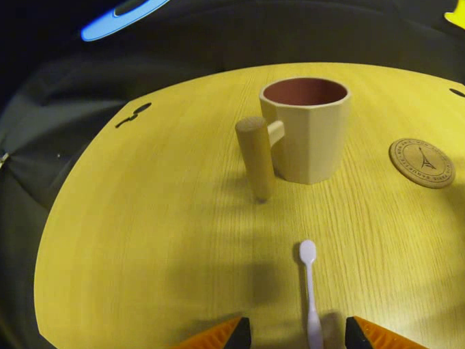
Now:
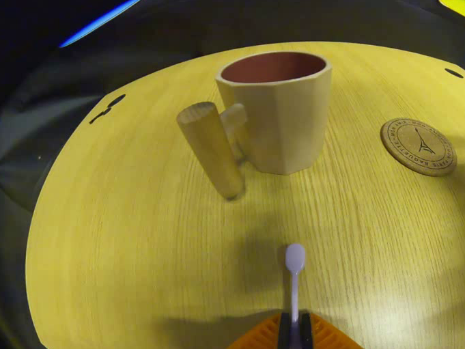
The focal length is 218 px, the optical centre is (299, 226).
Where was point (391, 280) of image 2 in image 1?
[398, 274]
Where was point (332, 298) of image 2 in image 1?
[348, 288]
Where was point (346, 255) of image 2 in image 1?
[360, 251]
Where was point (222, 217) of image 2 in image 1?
[253, 217]
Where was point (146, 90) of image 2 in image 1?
[173, 100]
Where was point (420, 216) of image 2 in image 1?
[422, 221]
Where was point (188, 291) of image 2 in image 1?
[217, 281]
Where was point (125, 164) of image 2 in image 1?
[156, 167]
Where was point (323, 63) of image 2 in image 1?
[345, 90]
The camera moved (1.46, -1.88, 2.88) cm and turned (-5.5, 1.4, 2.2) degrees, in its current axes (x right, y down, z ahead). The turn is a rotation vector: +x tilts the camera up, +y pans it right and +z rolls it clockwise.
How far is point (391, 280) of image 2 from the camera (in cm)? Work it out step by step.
Same point in image 1: (398, 274)
Lens distortion: too large to triangulate
Estimated depth: about 15.3 cm
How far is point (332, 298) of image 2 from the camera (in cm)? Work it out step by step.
Same point in image 1: (348, 288)
Lens distortion: too large to triangulate
Estimated depth: about 14.9 cm
